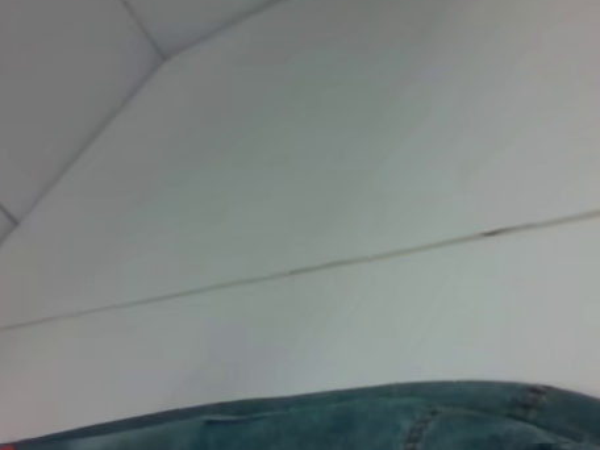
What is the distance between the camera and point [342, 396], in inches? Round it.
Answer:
about 15 inches
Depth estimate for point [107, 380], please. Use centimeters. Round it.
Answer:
about 56 centimeters
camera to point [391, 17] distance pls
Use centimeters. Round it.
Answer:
about 80 centimeters
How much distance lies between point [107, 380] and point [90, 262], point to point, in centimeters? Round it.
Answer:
about 22 centimeters
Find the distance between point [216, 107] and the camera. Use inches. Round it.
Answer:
about 36 inches
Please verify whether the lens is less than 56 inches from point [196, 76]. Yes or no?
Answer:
yes
